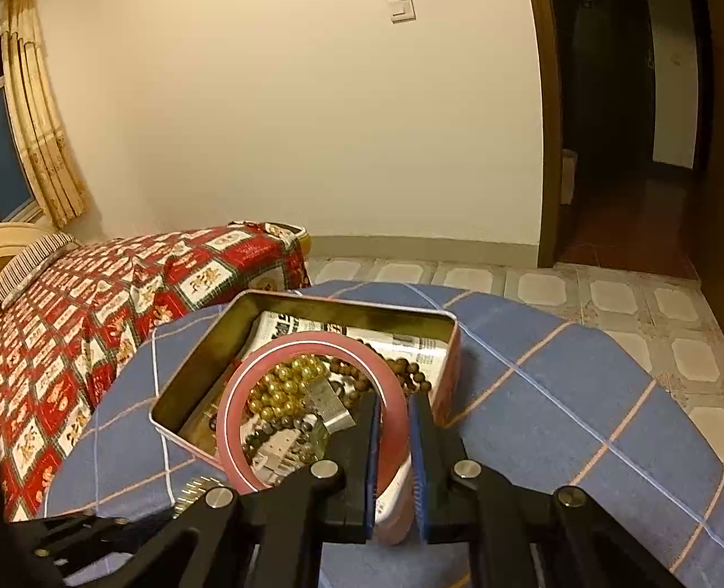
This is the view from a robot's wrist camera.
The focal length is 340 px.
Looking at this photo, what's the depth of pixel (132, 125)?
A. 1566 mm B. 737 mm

A

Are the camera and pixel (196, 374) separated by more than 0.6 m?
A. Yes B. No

B

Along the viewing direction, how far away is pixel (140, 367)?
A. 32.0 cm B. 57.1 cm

A

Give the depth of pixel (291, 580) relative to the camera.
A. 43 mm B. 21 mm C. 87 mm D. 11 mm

A

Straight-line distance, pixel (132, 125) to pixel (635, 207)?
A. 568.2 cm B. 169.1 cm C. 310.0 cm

C

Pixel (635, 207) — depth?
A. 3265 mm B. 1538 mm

B

